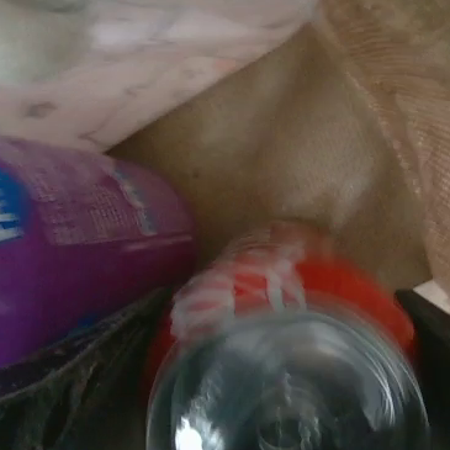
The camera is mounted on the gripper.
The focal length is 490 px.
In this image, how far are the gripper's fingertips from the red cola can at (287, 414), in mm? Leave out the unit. 59
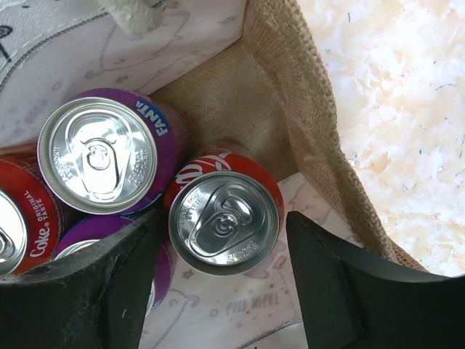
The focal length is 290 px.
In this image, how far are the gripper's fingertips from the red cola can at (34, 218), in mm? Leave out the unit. 93
